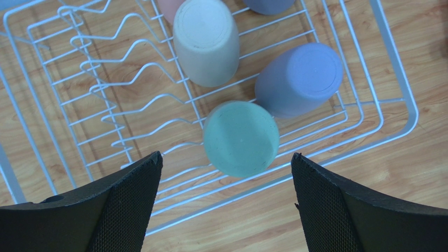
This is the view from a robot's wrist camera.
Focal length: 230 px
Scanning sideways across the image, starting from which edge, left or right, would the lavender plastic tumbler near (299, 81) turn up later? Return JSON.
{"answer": "left"}
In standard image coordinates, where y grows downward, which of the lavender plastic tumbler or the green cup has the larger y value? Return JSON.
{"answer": "the green cup"}
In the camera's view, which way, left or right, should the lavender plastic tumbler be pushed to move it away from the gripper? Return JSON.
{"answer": "right"}
